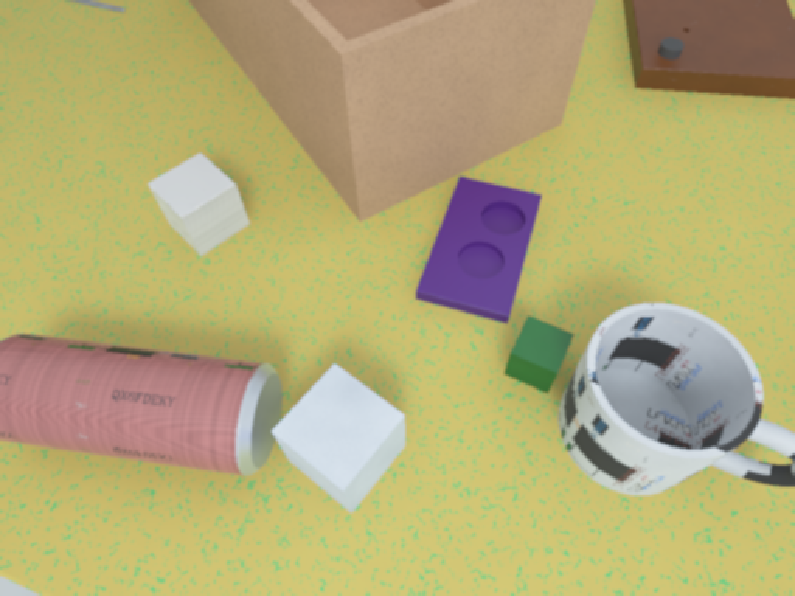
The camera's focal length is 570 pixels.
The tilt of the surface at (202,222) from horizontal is 90°.
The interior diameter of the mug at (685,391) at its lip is 6.5 cm.
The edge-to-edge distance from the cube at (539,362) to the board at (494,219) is 1.1 cm.
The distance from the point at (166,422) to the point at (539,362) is 17.8 cm.
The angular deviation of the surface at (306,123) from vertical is 0°.
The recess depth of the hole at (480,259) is 0.5 cm.
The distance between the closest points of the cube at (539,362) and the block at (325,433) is 6.7 cm.
